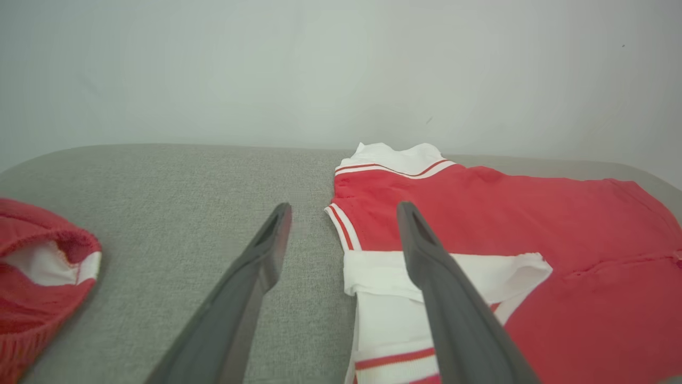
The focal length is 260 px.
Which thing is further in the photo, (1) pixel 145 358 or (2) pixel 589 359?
(2) pixel 589 359

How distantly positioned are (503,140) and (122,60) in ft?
2.393

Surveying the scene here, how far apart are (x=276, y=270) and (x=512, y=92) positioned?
608 mm

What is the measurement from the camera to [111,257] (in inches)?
7.20

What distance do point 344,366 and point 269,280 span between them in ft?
0.320

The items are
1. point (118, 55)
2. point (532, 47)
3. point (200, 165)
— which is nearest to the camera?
point (200, 165)

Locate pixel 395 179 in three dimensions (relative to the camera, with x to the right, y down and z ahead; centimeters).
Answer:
(6.2, -2.9, 30.3)

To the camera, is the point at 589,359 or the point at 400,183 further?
the point at 400,183

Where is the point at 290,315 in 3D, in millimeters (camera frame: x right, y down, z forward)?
(-34, 73, 167)

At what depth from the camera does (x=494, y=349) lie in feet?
0.178

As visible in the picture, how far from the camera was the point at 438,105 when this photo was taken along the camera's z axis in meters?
0.503

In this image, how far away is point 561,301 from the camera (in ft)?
0.672

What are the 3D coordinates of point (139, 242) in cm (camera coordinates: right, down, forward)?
(-15.7, 3.0, 19.5)

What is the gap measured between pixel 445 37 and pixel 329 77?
0.206m

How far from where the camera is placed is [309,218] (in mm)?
239

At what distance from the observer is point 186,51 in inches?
15.03

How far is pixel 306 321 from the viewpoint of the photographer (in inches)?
6.52

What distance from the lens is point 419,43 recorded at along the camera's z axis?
0.428 meters

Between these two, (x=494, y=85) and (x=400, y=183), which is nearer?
(x=400, y=183)

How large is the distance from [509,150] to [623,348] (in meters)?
0.510

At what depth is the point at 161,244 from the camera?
7.73 inches

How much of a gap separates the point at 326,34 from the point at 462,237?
1.191ft

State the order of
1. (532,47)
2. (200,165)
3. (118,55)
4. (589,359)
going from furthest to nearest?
(532,47), (118,55), (200,165), (589,359)
